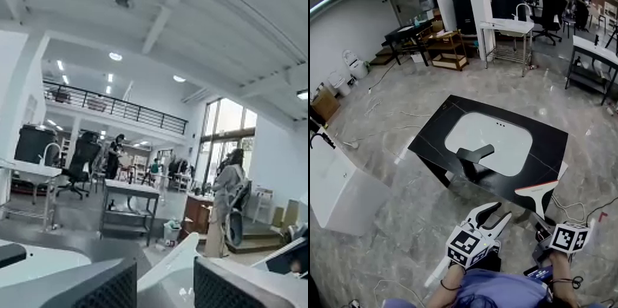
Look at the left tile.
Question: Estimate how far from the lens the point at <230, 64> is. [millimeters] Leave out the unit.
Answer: 2515

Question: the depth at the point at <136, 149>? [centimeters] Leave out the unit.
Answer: 504.1

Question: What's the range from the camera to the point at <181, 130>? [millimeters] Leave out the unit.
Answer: 5331

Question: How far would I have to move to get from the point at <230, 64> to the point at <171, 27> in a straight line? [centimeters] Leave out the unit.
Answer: 107.1

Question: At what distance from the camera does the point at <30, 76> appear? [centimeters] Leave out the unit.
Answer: 211.7

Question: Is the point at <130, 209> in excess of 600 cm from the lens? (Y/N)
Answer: N

